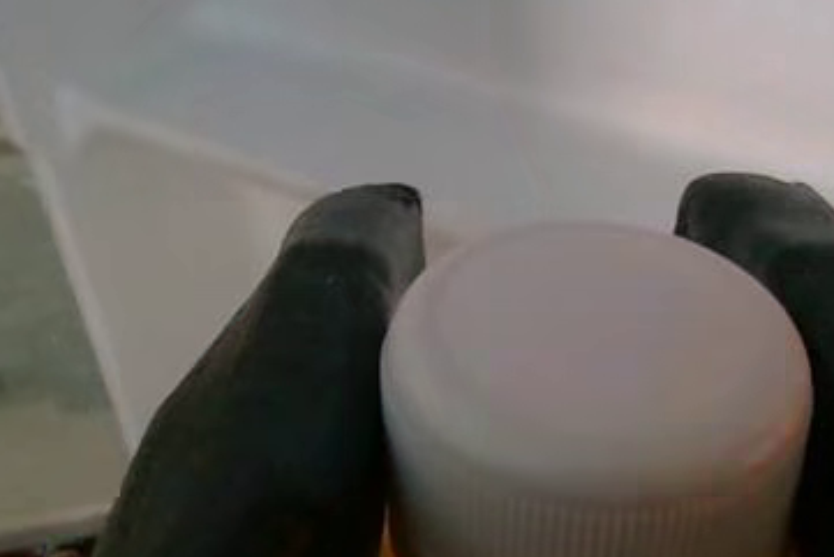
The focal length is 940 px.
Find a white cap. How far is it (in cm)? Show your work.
Position in the image: (599, 396)
Edges: (393, 456), (800, 456)
Span in pixels = 800 - 393 = 407 px
Actual span ~ 2.6 cm
Depth = focal length * actual span / span in pixels = 940 * 2.6 / 407 = 6.0 cm
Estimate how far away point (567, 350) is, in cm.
6.2
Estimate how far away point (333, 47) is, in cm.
30.9
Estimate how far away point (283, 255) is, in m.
0.076
